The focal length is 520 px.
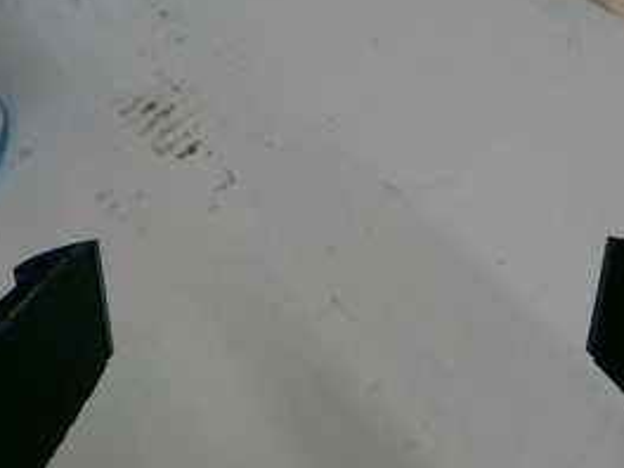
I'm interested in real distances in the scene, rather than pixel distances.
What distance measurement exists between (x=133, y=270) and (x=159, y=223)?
30mm

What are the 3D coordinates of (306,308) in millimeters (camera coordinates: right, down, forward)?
(-3, 36, 253)

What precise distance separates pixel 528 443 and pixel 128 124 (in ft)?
0.89

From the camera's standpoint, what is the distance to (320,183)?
28.5 centimetres

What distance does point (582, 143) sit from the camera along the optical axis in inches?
11.46

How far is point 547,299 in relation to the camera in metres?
0.25

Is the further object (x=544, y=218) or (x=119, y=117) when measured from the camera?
(x=119, y=117)

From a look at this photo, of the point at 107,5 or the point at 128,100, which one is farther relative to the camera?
the point at 107,5

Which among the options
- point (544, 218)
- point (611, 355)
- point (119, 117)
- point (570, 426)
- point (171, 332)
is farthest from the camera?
point (119, 117)

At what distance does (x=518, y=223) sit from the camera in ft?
0.89

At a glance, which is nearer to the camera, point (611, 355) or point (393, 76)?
point (611, 355)

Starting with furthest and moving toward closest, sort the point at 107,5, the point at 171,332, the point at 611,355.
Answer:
the point at 107,5, the point at 171,332, the point at 611,355

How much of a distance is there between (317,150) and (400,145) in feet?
0.15

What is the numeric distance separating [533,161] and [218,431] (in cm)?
21.5

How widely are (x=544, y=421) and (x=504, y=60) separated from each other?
21.3cm

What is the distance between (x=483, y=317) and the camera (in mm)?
248

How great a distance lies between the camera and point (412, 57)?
326 mm

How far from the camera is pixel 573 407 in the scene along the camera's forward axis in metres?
0.23

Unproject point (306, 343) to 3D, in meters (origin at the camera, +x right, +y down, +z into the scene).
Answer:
(-0.003, 0.052, 0.245)

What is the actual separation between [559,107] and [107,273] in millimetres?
271

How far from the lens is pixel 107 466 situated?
0.22m

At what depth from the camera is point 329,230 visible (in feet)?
0.89

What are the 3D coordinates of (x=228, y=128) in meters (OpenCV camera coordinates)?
(-0.051, -0.063, 0.306)
